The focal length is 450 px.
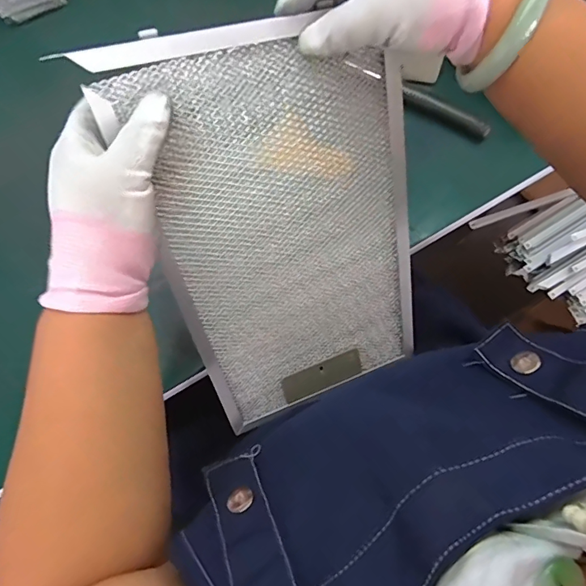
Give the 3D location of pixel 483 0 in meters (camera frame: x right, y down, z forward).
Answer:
(0.106, -0.162, 0.253)

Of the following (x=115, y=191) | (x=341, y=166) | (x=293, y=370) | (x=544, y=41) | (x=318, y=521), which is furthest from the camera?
(x=293, y=370)

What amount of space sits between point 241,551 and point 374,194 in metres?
0.273

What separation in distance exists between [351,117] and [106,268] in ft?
0.663

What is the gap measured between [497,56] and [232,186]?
187 millimetres

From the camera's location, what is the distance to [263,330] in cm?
40.9

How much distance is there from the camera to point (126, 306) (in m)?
0.272

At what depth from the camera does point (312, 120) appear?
1.060 ft

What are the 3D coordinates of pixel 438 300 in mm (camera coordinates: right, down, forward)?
(169, 9, 527)

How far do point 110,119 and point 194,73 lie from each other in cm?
5.9

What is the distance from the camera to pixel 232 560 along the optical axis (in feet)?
0.684

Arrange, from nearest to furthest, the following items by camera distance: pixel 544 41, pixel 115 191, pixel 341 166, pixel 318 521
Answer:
pixel 318 521
pixel 115 191
pixel 544 41
pixel 341 166

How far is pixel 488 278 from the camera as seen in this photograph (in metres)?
0.742

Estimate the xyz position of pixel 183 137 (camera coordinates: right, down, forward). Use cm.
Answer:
(-7.1, -10.1, 29.6)

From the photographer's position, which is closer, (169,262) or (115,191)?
(115,191)

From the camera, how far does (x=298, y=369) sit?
44.9 cm

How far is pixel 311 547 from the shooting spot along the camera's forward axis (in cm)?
21.0

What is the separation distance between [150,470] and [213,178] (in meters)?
0.197

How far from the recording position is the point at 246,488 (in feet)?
0.802

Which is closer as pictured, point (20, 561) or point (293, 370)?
point (20, 561)

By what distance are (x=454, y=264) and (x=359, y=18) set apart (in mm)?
562

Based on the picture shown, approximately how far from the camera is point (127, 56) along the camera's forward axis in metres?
0.265

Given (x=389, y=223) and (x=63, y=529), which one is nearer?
(x=63, y=529)
